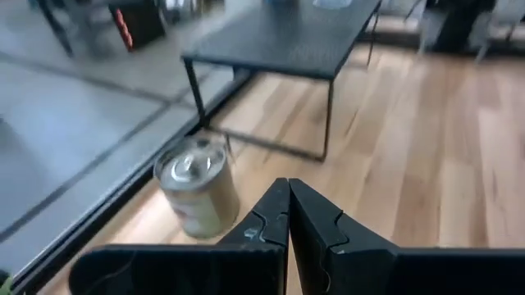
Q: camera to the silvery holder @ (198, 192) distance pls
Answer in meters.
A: 0.259 meters.
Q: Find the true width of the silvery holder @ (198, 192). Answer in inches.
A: 2.8 inches.
